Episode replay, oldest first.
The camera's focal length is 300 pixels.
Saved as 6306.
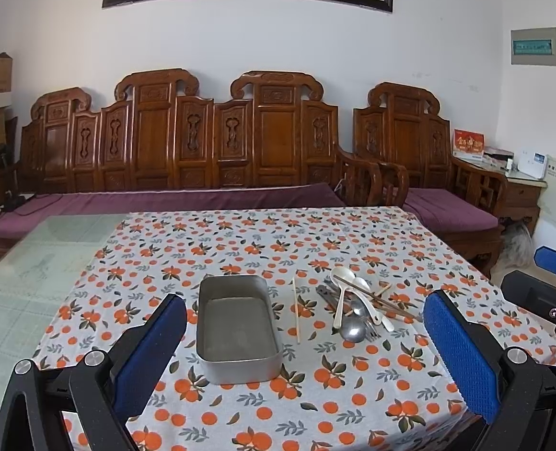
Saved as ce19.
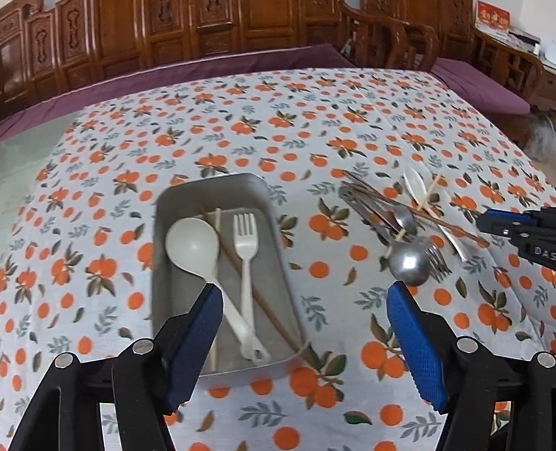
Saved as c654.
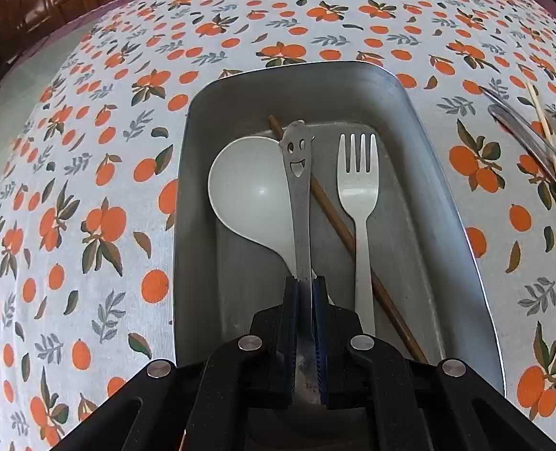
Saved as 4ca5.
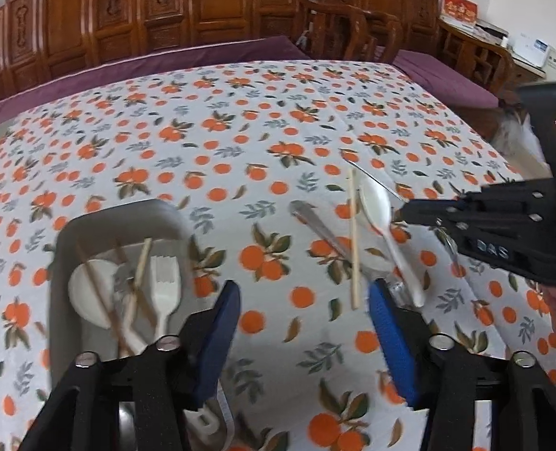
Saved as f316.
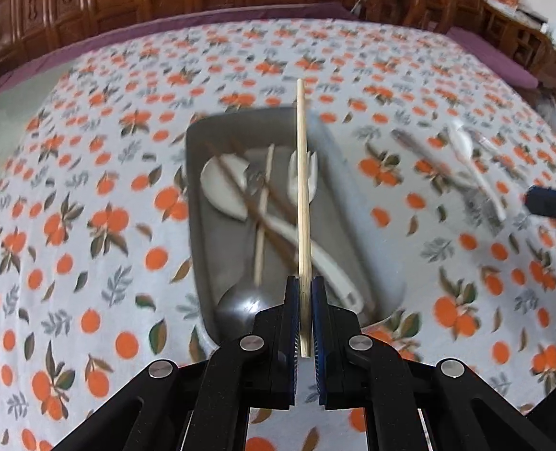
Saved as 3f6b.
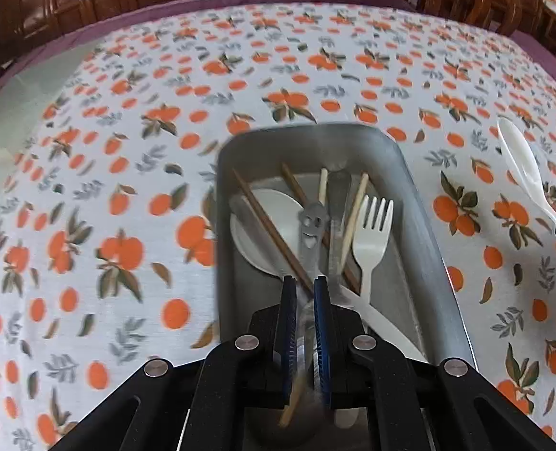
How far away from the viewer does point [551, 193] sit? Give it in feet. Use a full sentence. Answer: From where the picture was taken, point [551, 193] is about 0.7 feet away.
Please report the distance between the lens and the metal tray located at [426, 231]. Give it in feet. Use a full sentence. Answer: The distance from the camera to the metal tray located at [426, 231] comes out to 0.5 feet.
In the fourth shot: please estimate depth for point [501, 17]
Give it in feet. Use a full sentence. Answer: The camera is separated from point [501, 17] by 3.7 feet.
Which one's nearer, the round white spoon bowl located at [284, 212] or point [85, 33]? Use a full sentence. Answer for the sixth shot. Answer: When the round white spoon bowl located at [284, 212] and point [85, 33] are compared by distance to the camera, the closer is the round white spoon bowl located at [284, 212].
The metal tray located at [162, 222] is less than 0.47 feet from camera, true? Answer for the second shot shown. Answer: no
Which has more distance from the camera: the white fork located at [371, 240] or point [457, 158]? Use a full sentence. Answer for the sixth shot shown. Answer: Comparing how far point [457, 158] and the white fork located at [371, 240] are from the camera, the farther is point [457, 158].
